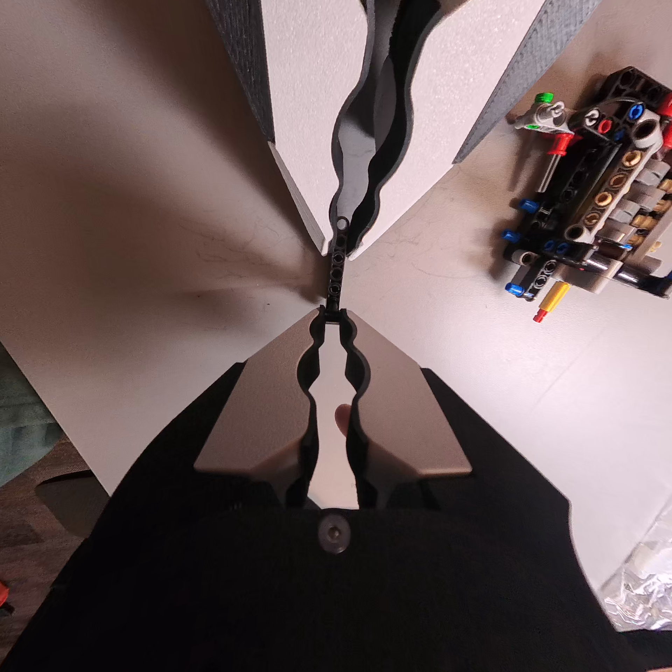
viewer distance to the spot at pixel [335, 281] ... 15.0 cm
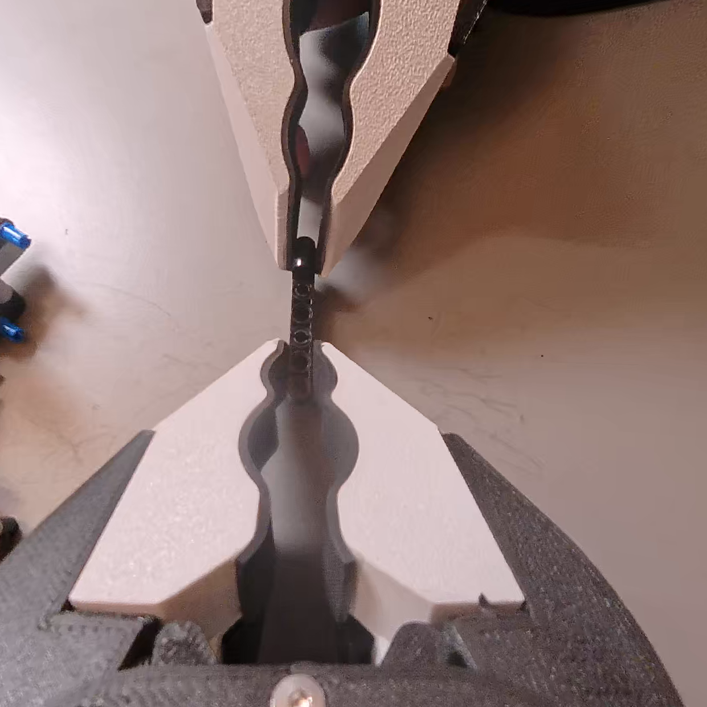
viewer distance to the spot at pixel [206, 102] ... 18.9 cm
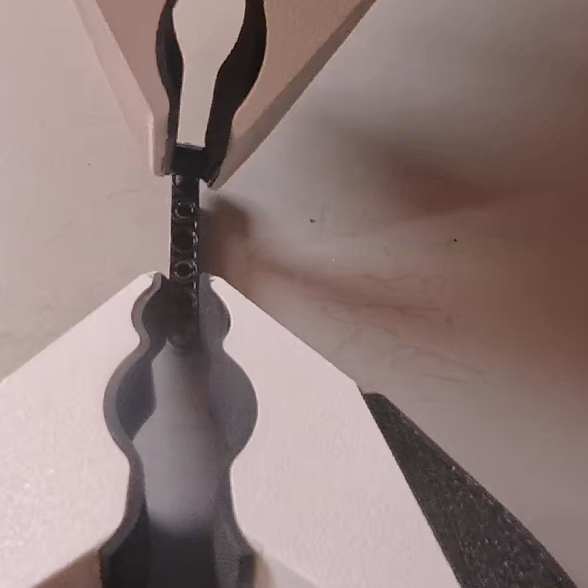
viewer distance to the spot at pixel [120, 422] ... 9.4 cm
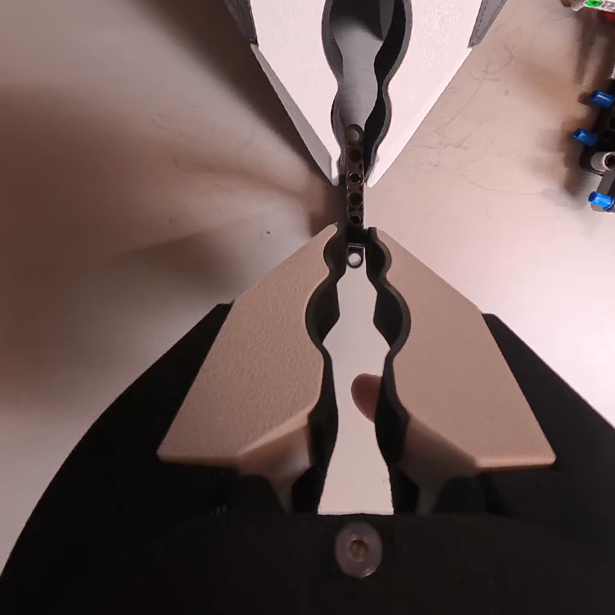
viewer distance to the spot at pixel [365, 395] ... 14.5 cm
